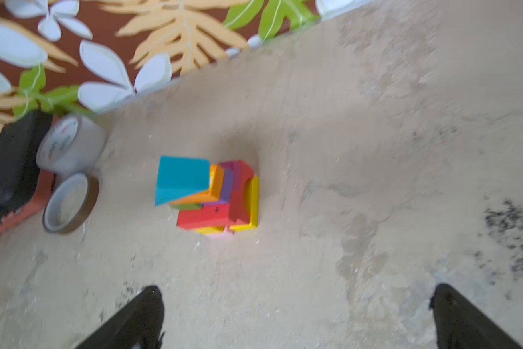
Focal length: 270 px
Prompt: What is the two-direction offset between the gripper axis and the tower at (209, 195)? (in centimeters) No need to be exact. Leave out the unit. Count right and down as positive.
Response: (-7, 5)

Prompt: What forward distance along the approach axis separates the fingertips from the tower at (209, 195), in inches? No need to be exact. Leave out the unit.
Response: 5

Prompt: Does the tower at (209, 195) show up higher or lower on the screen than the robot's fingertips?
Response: higher

